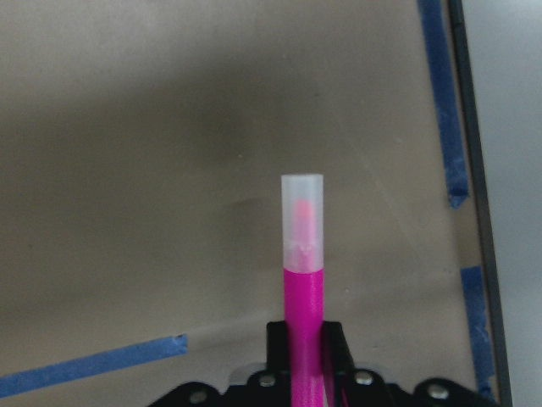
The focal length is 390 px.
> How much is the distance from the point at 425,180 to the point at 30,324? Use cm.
19.2 centimetres
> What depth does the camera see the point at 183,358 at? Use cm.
18.6 centimetres
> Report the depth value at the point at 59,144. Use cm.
16.7 centimetres
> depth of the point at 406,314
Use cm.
19.0 centimetres
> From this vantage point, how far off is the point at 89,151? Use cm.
16.8 centimetres
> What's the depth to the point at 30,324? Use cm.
17.8 centimetres
